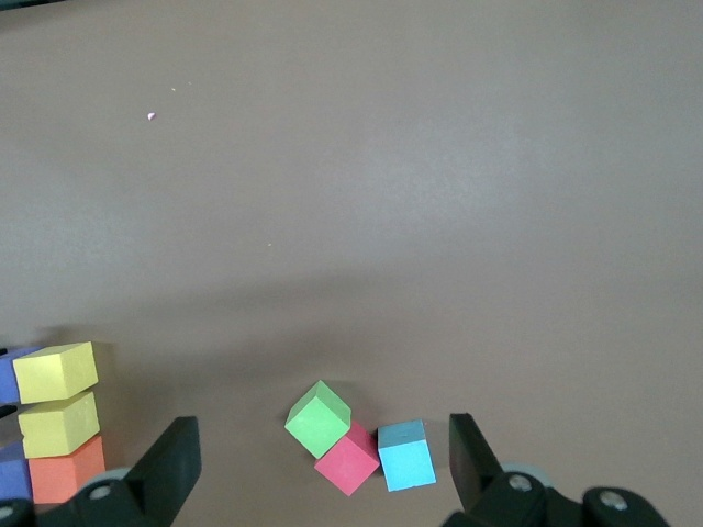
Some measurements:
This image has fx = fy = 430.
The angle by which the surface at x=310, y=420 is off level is 1°.
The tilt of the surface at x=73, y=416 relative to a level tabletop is 87°.
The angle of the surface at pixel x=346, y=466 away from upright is 90°.
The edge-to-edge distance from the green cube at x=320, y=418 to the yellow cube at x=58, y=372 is 275 millimeters.
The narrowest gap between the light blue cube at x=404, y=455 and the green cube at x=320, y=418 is 44 millimeters.
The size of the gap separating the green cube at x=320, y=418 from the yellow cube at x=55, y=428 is 278 millimeters.
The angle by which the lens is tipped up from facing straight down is 6°.
